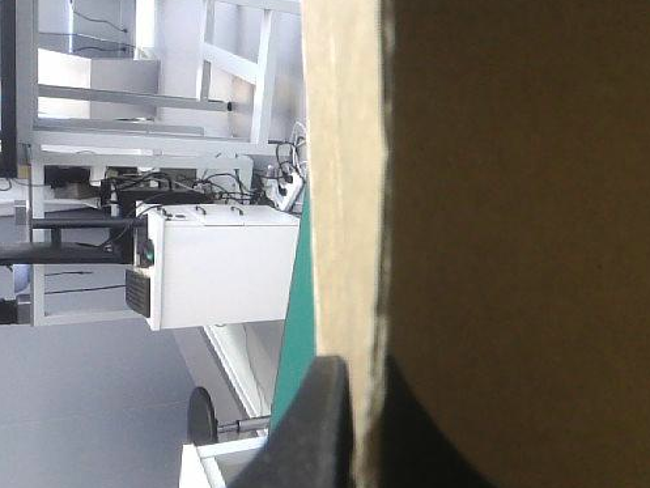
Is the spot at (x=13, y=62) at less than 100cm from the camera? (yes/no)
no
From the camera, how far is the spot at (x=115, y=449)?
about 289.1cm
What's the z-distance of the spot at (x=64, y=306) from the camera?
about 290.5cm
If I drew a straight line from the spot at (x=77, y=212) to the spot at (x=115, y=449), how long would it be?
about 106.5cm
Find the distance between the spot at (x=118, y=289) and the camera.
about 304.4cm
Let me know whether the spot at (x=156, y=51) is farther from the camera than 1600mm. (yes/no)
yes
